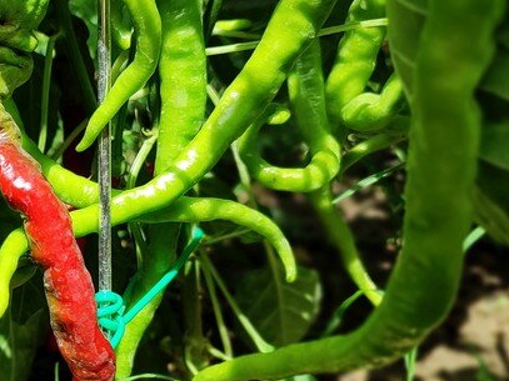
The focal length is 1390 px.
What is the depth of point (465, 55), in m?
0.324
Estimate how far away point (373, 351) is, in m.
0.374
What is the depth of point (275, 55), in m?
0.414
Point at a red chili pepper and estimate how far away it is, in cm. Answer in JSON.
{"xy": [45, 250], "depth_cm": 40.9}
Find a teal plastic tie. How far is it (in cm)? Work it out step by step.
Location: (115, 300)
Opposite edges: (104, 334), (201, 230)
Span in pixels = √((201 - 104)² + (334 - 230)²) = 142 px
True span ≈ 4.5 cm
Distance from the camera = focal length · true span / span in pixels = 1390 · 4.5 / 142 = 44.0 cm
